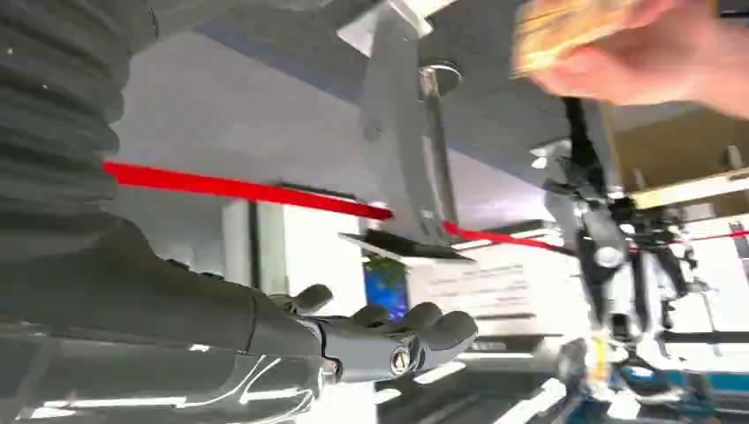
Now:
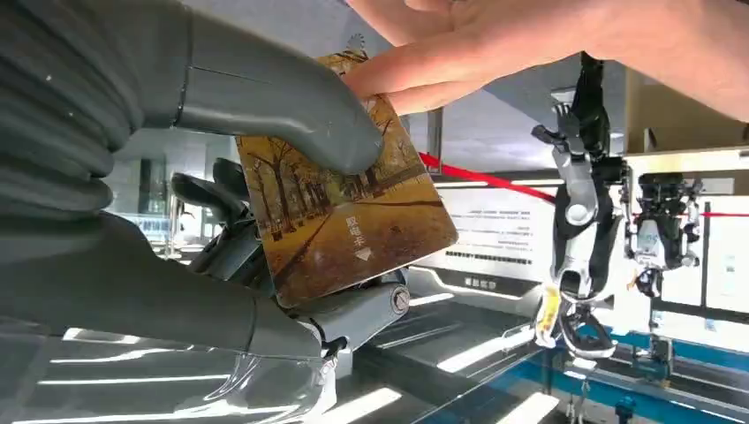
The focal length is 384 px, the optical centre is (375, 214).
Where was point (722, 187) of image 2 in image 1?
[701, 213]
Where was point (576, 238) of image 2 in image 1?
[611, 280]
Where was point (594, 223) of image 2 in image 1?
[627, 263]
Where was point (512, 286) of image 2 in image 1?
[523, 343]
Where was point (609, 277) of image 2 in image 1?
[651, 315]
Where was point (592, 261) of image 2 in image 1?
[636, 301]
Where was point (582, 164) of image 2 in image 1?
[599, 209]
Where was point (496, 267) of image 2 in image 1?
[501, 326]
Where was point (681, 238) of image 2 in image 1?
[680, 266]
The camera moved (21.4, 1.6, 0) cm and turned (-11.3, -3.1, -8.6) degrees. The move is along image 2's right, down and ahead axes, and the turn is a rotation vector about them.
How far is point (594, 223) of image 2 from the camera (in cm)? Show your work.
Same point in image 1: (627, 263)
Lens distortion: small
Without the rotation = (627, 263) rotated by (11.3, 3.1, 8.6) degrees = (649, 227)
Shift in x = 649 − 594 = 55 px
Pixels from centre = 649 − 375 = 274 px
Depth = (focal length × move right − pixels from centre × move ahead) ÷ shift = (384 × 21.4 − 274 × 0) ÷ 55 = (8217.6 − 0) ÷ 55 = 8217.6 ÷ 55 = 149.4 cm
